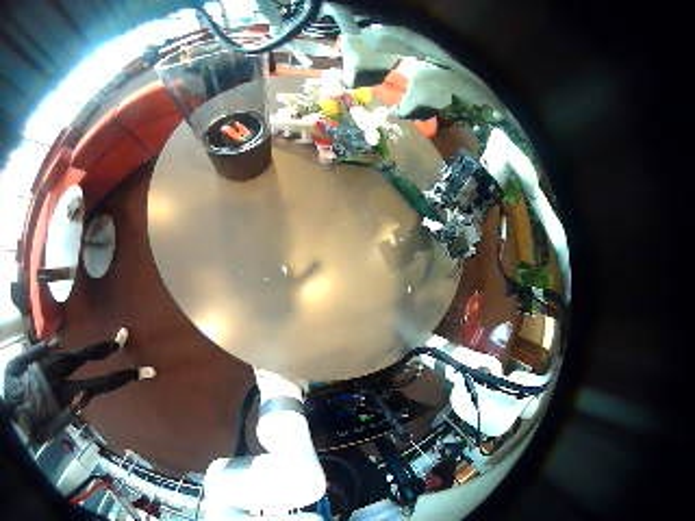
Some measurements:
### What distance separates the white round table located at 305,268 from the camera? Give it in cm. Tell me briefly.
Estimated at 30.3 centimeters.

